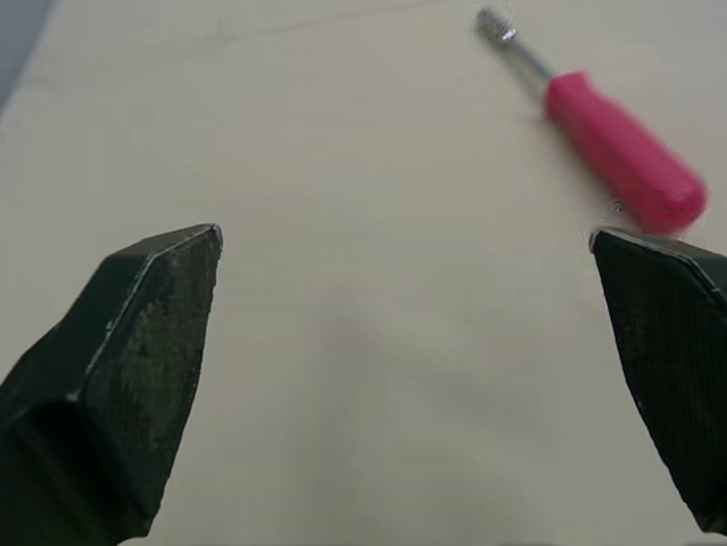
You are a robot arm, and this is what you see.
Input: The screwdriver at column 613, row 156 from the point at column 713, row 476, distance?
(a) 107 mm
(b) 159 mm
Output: b
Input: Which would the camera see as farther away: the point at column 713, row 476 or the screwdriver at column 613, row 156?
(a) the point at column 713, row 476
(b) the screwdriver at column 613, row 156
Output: b
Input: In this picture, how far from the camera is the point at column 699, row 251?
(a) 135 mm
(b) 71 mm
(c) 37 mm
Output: b
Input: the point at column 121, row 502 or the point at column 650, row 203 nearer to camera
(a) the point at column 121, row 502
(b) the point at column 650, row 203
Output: a
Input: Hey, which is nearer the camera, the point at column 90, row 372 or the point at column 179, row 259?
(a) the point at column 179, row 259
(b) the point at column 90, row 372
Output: b
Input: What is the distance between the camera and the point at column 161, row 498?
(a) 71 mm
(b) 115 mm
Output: a
